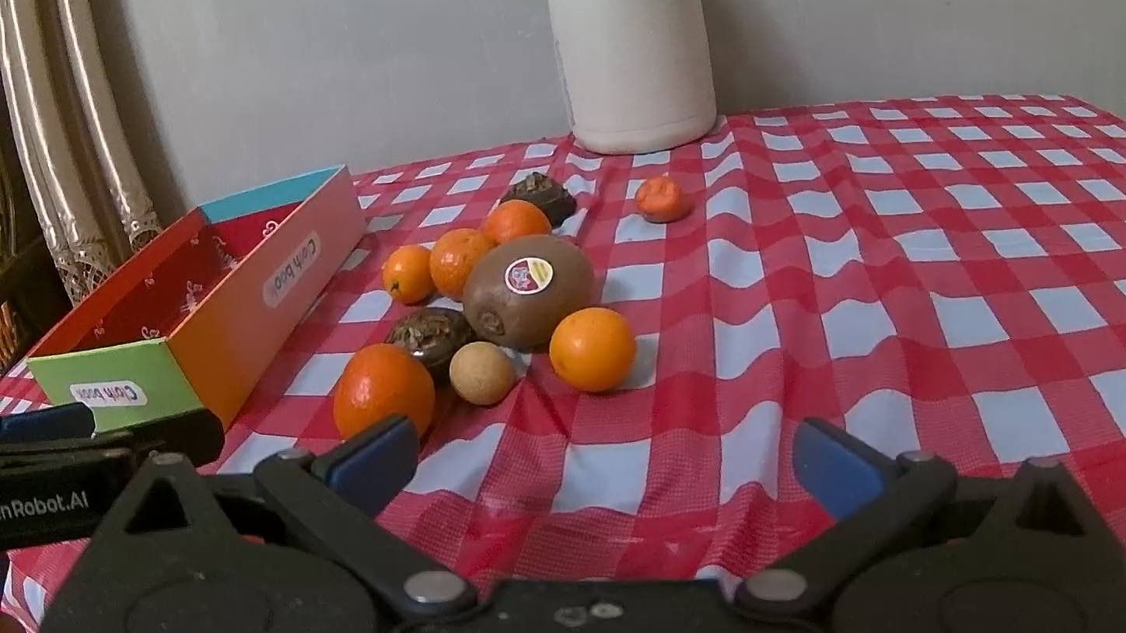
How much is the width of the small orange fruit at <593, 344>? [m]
0.030 meters
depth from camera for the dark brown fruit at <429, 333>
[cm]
23.2 centimeters
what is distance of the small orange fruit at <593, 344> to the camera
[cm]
20.3 centimeters
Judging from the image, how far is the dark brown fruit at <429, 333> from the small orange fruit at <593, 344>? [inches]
2.9 inches
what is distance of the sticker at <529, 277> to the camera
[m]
0.229 meters
